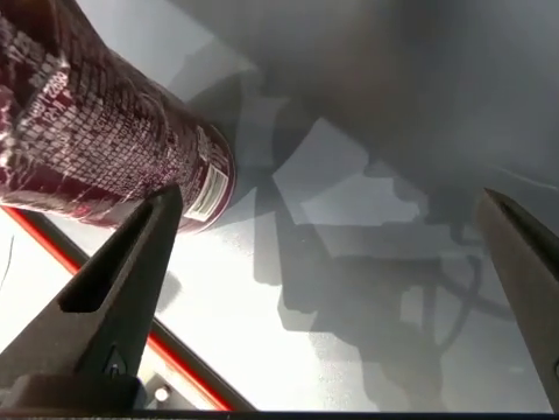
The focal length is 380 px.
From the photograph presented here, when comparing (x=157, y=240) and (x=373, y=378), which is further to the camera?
(x=373, y=378)

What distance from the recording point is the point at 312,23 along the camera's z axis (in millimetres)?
227

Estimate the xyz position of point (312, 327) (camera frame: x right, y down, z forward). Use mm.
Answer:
(18, 61, 200)

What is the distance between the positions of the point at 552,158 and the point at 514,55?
63 mm

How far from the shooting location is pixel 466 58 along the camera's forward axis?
21.2 cm

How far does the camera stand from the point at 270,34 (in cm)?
22.6

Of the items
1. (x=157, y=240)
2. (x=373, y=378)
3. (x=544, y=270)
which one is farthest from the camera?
(x=373, y=378)

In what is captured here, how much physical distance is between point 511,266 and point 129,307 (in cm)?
9.8

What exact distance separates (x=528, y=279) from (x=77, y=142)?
0.118 m

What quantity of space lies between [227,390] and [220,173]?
113 millimetres

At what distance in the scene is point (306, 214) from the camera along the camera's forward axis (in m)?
0.209

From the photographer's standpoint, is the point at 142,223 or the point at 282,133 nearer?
the point at 142,223

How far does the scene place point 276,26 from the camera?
0.227 m

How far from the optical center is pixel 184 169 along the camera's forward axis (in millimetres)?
144

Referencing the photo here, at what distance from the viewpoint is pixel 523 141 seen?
201mm

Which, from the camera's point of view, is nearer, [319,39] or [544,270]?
[544,270]

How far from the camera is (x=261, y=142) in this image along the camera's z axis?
218 millimetres

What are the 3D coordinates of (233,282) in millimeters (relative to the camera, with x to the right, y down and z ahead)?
(-24, 39, 208)

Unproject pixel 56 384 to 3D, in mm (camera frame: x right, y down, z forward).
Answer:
(-37, 29, 65)

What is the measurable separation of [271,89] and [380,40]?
0.070 meters

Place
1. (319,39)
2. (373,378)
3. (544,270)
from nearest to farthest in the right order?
(544,270) < (373,378) < (319,39)

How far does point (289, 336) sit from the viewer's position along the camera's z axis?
0.200 meters

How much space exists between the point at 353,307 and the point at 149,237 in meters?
0.129
